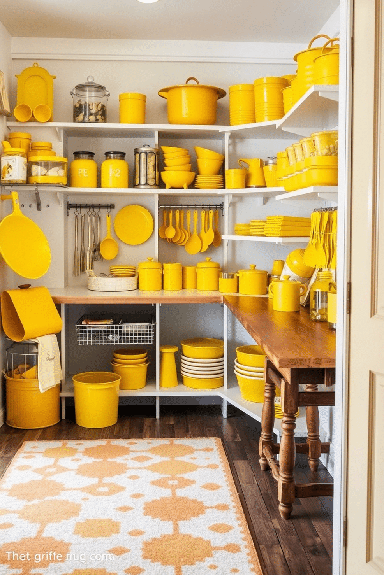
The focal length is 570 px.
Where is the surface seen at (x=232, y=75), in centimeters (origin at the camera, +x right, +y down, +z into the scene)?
(29, -151, 406)

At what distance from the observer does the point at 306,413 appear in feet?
9.43

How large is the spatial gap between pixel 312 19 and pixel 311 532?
9.67 ft

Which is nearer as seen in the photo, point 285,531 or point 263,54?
point 285,531

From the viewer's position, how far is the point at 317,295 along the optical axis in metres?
2.72

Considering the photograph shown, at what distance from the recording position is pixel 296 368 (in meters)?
2.06

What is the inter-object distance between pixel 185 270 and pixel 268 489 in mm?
1723

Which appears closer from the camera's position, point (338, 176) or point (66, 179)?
point (338, 176)

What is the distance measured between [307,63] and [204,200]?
1.77m

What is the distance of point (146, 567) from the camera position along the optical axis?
2055 mm

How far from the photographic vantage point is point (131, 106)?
3.80 m

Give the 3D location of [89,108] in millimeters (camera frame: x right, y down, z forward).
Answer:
(-683, -1193, 3791)

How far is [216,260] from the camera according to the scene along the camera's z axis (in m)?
4.23

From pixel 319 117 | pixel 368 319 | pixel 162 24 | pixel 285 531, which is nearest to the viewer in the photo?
pixel 368 319

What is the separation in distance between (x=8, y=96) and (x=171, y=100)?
112 centimetres

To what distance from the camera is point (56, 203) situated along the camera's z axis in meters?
3.96

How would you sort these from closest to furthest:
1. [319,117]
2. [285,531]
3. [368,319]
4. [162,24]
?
[368,319]
[285,531]
[319,117]
[162,24]

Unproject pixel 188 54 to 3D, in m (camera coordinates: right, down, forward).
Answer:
(-0.03, -1.63, 3.98)

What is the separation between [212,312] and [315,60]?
218 centimetres

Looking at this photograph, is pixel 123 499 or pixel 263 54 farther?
pixel 263 54

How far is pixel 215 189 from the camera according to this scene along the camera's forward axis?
3867 mm

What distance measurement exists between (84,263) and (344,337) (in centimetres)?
267

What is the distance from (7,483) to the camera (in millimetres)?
2778
